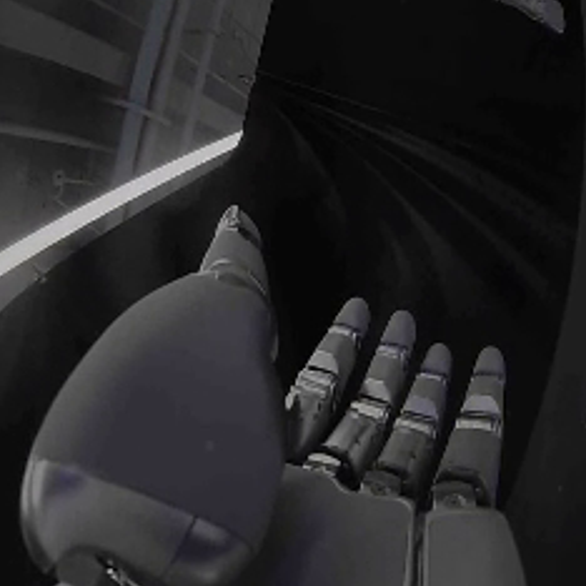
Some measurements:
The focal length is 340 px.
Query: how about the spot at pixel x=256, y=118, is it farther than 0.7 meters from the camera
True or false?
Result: True.
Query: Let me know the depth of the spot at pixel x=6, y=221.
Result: 2.02 meters.
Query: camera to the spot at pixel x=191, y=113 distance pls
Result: 3.37 meters.
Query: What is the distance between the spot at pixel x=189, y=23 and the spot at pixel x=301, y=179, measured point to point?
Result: 2.65 meters.
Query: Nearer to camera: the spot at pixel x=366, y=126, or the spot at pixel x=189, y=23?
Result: The spot at pixel x=366, y=126.
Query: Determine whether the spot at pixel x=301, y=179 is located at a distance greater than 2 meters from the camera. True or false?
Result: False.
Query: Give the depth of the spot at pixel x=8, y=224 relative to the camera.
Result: 2.05 meters.
